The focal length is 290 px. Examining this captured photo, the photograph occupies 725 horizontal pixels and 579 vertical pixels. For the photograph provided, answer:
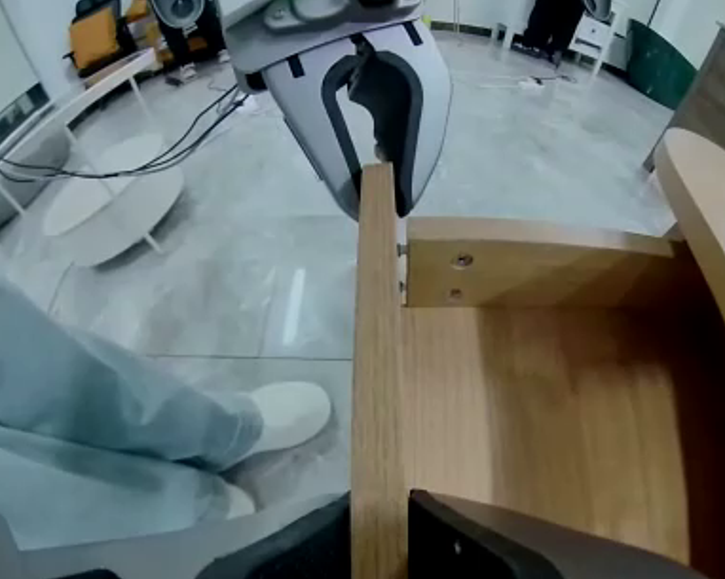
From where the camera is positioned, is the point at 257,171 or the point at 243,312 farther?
the point at 257,171

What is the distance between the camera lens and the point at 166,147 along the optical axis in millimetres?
1169

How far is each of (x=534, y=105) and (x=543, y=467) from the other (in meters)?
1.738

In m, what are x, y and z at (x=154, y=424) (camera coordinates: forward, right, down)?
(0.283, -0.257, 0.149)

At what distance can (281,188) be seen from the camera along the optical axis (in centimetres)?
85.8

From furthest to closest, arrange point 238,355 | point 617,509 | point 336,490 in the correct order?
point 238,355
point 336,490
point 617,509

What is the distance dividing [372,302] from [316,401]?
0.416 metres

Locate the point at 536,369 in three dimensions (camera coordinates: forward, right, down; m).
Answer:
(0.149, 0.104, 0.045)

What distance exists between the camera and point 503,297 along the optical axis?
0.564 feet

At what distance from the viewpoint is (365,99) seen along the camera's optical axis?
199 millimetres

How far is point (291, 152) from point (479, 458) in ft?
3.512

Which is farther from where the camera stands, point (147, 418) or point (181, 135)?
point (181, 135)

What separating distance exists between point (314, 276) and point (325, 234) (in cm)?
13.2

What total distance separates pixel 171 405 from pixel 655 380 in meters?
0.484

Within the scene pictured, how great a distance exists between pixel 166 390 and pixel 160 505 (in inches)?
5.94

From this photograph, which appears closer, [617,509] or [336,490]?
[617,509]

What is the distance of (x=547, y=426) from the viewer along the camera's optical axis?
0.129 m

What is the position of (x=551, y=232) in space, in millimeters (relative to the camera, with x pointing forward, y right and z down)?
(148, 107, -37)

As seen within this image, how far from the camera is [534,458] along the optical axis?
122 mm

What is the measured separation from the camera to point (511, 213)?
2.492ft

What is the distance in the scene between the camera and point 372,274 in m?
0.118

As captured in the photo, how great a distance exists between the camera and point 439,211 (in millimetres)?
764

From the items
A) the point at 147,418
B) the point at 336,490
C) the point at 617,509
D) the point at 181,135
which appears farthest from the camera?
the point at 181,135
